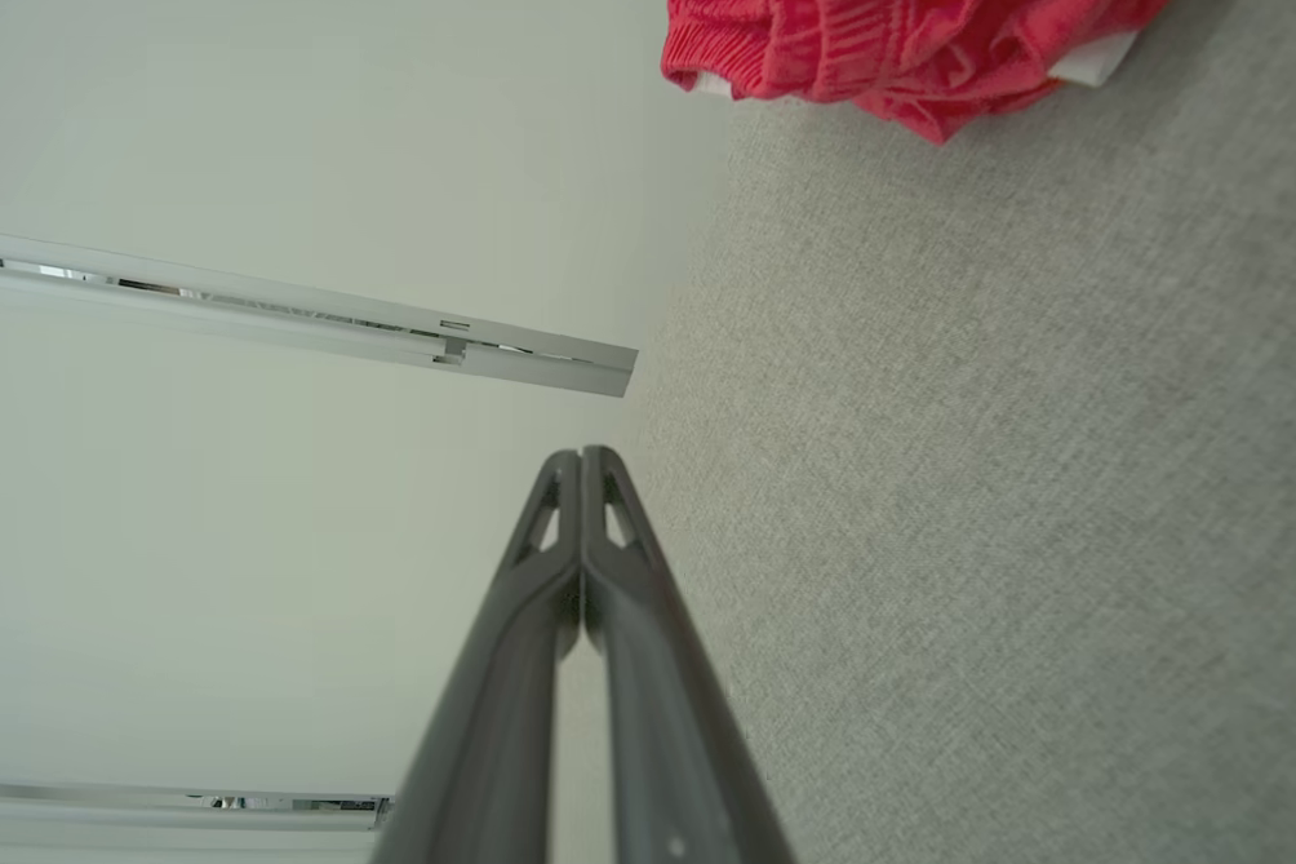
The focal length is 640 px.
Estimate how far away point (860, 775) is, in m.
0.182
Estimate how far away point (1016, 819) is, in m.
0.139
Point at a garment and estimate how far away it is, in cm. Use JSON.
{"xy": [896, 31], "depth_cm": 12.6}
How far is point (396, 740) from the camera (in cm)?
120.8
